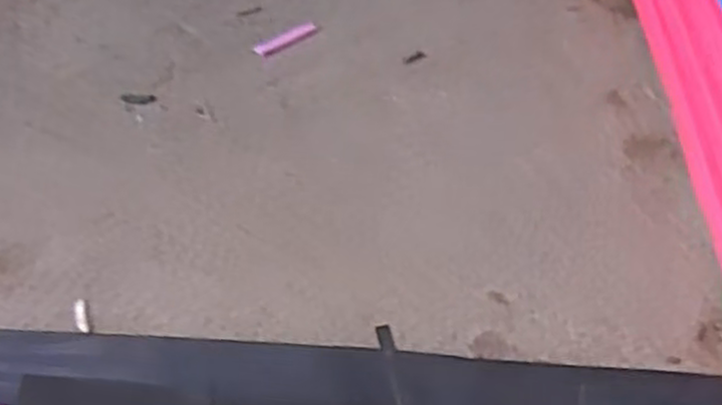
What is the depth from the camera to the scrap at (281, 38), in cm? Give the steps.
Edges: (255, 54), (316, 25)
Physical size parallel to the image plane ≈ 8.3 cm
Size in the image = √((316 - 255)² + (54 - 25)²) = 68 px
Focal length ≈ 780 px
Distance from the camera = focal length · physical size / size in the image = 780 · 8.3 / 68 = 95.2 cm
